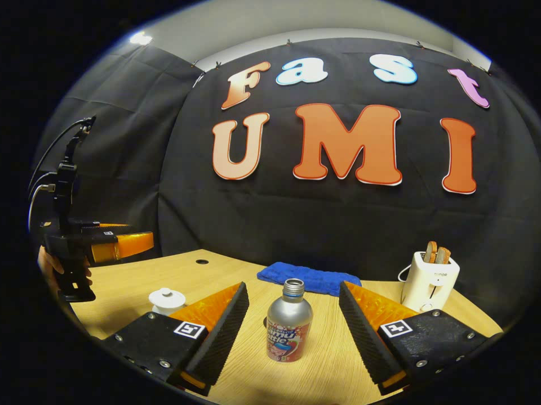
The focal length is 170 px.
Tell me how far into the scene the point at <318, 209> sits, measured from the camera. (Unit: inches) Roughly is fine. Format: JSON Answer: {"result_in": 20}
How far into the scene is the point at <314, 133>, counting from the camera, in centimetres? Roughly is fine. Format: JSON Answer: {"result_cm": 48}
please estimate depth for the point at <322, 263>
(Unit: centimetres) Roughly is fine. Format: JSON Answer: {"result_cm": 53}
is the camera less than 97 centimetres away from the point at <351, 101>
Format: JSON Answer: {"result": true}
